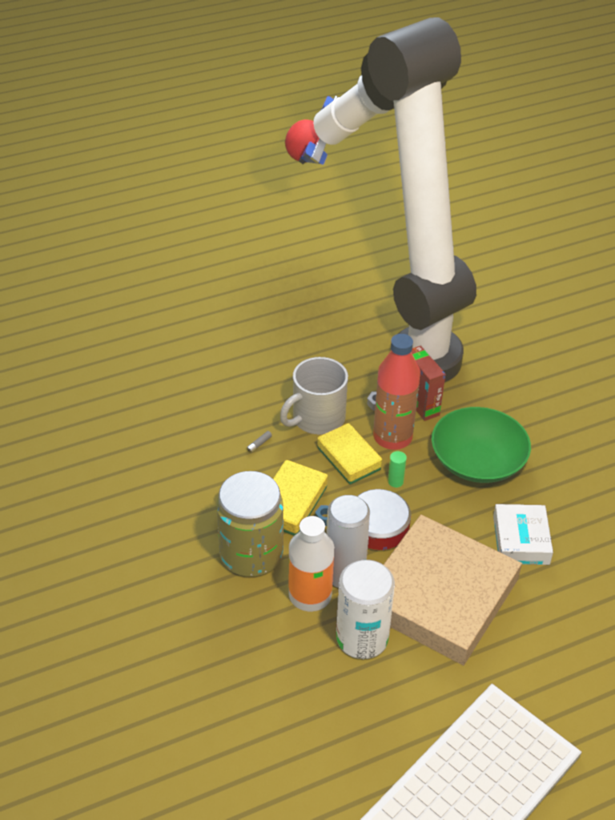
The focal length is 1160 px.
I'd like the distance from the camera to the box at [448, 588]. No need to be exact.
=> Approximately 1.5 meters
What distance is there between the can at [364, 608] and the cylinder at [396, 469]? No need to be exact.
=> Approximately 0.3 meters
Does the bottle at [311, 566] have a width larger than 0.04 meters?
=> Yes
